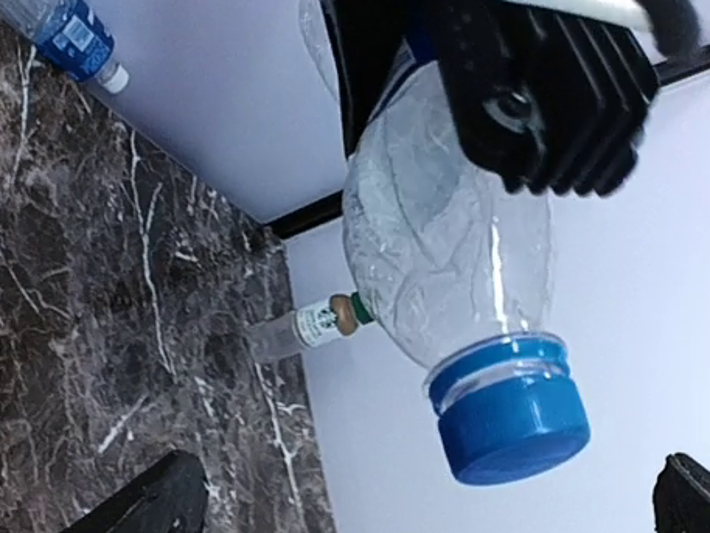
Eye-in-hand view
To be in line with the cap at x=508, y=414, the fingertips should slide 1.4 cm to the right.
